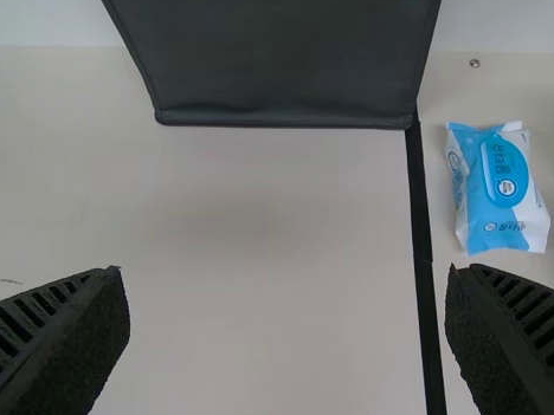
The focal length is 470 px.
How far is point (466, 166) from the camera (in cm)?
46.8
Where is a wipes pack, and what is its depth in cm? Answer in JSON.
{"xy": [502, 213], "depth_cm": 43.9}
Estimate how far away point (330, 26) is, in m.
0.419
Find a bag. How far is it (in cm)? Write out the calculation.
Pixel: (237, 45)
Edge pixels: (128, 47), (427, 47)
Size in the image = 427 - 128 = 299 px
Actual size: about 28.8 cm
Depth = focal length * actual size / size in the image = 470 * 28.8 / 299 = 45.3 cm
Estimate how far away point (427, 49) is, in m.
0.446
